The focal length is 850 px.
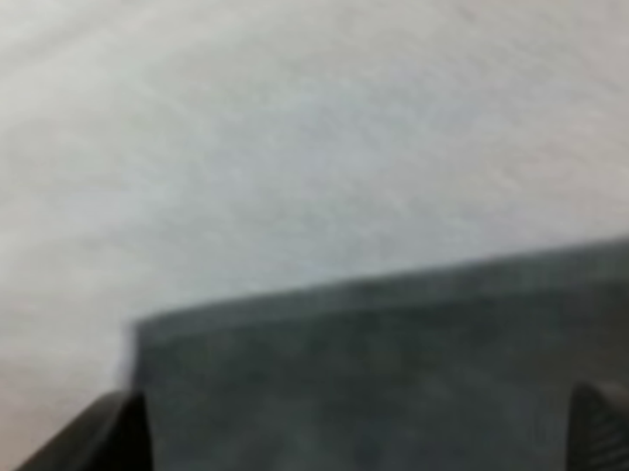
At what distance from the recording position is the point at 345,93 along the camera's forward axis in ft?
1.23

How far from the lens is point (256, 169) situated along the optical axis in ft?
1.30

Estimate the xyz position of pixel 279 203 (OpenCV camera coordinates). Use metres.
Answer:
(-0.016, -0.015, 0.387)

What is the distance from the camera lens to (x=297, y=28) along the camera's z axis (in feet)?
1.31

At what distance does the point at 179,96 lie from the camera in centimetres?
43.5

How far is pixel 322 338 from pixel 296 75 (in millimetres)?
122

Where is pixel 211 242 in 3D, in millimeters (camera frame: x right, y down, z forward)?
(-48, 3, 402)

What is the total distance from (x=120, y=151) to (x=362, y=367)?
18.7 centimetres

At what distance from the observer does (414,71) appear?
0.36m

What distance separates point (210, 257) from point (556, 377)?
170 mm

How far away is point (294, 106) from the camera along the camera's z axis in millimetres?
391

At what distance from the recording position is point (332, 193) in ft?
1.22

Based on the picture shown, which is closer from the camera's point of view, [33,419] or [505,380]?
[505,380]

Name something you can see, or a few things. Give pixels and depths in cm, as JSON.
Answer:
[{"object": "folded towel", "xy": [415, 378], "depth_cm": 33.2}]

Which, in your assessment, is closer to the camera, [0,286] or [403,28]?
[403,28]

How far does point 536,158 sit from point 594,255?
43mm

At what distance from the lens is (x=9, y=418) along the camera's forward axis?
0.45m
